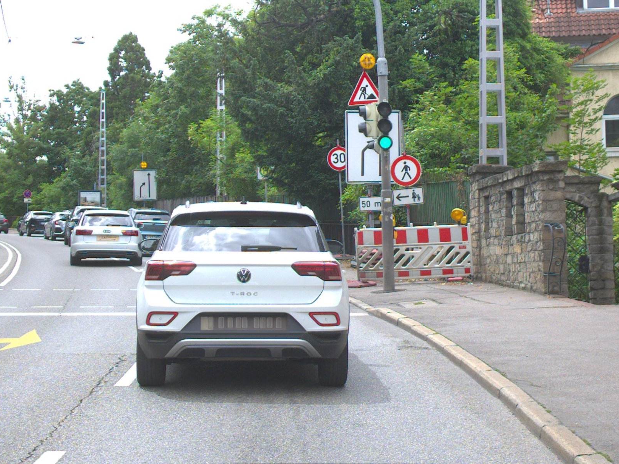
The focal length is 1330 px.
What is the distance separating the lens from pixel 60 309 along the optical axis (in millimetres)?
20330

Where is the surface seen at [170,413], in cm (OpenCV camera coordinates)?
(-108, 140, 1031)

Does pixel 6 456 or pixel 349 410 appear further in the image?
pixel 349 410

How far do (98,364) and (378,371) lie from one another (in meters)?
2.82

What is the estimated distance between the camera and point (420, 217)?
95.5 feet

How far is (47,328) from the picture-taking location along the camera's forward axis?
17.1 m

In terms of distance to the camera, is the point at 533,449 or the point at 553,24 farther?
the point at 553,24

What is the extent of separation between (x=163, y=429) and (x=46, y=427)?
2.74ft

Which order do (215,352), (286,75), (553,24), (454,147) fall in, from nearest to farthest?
1. (215,352)
2. (454,147)
3. (286,75)
4. (553,24)

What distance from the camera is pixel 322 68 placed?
3496 cm

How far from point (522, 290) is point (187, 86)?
4501 centimetres

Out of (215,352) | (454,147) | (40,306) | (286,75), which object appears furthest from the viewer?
(286,75)

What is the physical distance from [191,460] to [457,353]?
582 cm

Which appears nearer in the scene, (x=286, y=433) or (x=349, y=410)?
(x=286, y=433)

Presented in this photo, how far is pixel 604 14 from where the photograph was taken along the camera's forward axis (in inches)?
1612

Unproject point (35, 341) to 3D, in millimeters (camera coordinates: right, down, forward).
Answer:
(-3196, 1267, 15446)

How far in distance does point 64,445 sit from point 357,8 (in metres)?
26.5

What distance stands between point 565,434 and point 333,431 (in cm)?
171

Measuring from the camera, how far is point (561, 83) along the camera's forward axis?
120 ft

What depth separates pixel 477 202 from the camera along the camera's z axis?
24753 mm

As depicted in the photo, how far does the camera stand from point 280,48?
120 feet

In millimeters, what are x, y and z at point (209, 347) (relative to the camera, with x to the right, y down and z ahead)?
(-760, 867, 10021)

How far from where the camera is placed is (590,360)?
12483 millimetres
